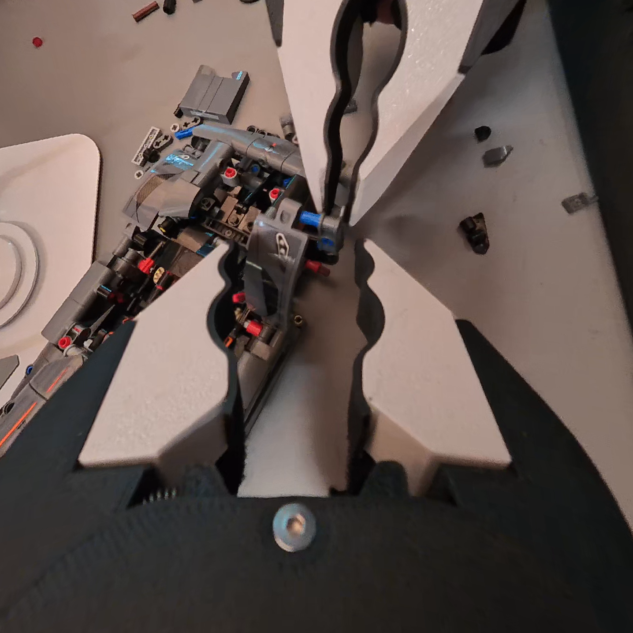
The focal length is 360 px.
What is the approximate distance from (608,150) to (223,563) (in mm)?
254

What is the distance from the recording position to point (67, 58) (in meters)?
0.276

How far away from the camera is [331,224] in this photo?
136mm

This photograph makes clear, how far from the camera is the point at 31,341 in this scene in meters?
0.244

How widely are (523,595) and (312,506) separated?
27 millimetres

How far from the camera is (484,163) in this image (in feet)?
0.706

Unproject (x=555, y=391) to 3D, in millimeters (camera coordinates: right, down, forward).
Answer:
(123, 37, 197)

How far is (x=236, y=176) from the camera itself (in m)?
0.198

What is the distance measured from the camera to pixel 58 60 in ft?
0.909

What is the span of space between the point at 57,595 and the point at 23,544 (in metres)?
0.013

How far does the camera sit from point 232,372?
78mm

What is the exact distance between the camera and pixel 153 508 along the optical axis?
0.053 metres

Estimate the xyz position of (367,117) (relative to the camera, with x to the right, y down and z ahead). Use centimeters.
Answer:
(3.4, -13.6, 23.0)

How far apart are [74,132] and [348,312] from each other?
10.54 inches

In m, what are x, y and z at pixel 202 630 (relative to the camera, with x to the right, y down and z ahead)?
(-0.013, 0.035, 0.044)

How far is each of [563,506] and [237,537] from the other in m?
0.050

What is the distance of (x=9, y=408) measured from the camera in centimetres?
16.3

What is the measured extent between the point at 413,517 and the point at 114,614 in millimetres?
39
